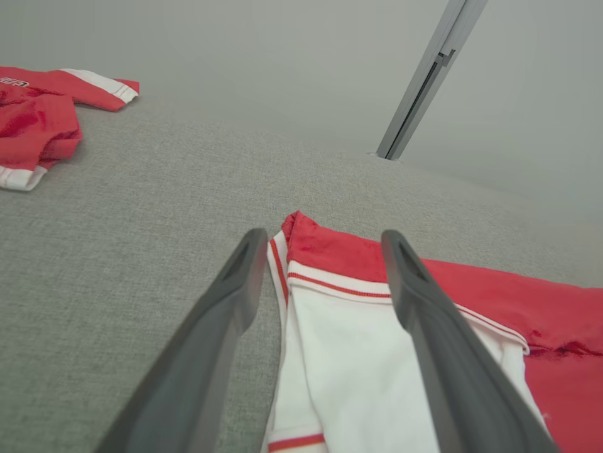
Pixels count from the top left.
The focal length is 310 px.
> What is the distance between the camera and the point at column 151, row 287?
That's 18.8 centimeters.
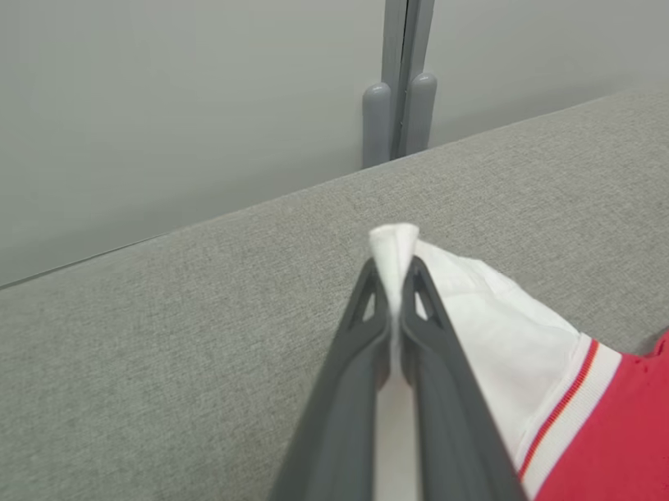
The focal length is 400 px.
> What is the distance between the camera and the point at column 231, row 129?
That's 50.4 centimeters.
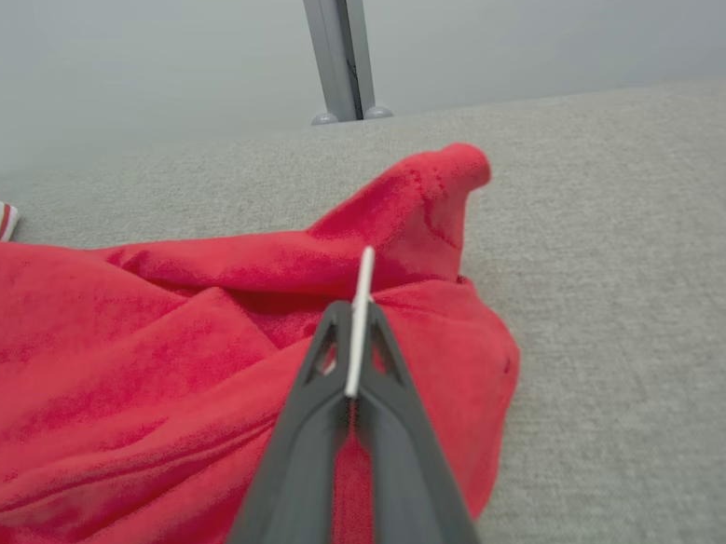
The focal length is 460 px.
> What is the distance between the camera and the point at column 652, row 10?
That's 49.5 centimeters.
